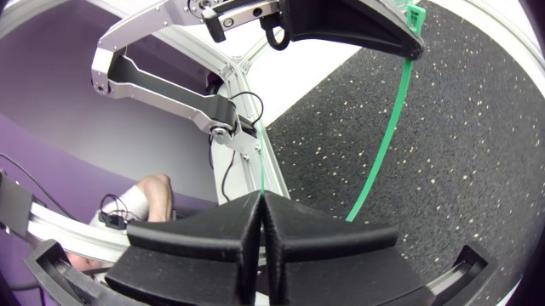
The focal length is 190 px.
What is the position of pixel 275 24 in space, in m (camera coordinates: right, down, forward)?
(0.008, -0.085, 0.119)

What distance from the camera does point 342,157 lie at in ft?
1.064

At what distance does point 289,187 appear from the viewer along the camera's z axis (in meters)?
0.380

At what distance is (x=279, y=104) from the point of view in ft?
1.655

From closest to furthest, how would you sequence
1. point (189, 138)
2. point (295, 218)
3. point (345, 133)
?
1. point (295, 218)
2. point (345, 133)
3. point (189, 138)

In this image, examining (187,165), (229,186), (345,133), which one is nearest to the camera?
(345,133)

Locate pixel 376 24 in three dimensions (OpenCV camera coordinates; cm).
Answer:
(5.7, -6.1, 7.2)

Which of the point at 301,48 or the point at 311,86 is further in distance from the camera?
the point at 301,48

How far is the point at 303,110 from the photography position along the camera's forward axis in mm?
428

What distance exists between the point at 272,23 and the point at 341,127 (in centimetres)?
27.4

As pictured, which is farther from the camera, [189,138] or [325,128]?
[189,138]

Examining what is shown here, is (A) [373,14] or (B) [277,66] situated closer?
(A) [373,14]

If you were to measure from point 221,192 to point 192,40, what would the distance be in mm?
526

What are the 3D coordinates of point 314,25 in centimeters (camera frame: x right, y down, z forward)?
(3.3, -7.7, 10.6)

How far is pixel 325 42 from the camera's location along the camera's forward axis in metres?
0.473

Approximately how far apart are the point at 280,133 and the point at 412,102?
29.6 centimetres

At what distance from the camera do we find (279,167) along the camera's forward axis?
0.417 metres

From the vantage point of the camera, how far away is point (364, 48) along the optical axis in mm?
361

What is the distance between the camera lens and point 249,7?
100 millimetres

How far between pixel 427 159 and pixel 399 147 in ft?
0.177

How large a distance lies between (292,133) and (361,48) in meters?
0.259

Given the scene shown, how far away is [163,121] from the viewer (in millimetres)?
1550

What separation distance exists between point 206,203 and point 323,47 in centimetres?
150.0
